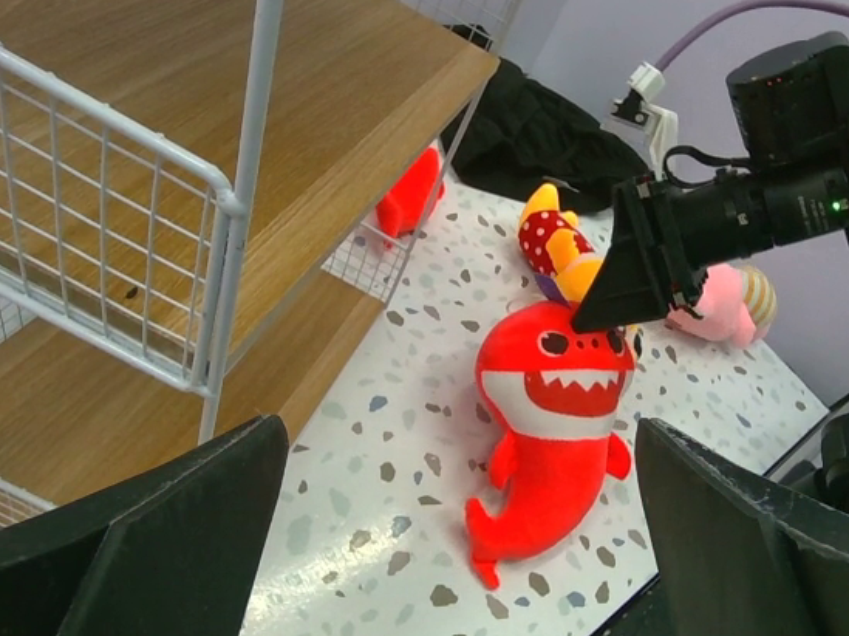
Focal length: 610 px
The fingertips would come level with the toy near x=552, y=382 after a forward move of 18 centimetres.
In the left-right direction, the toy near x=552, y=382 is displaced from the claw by 5 centimetres to the right.
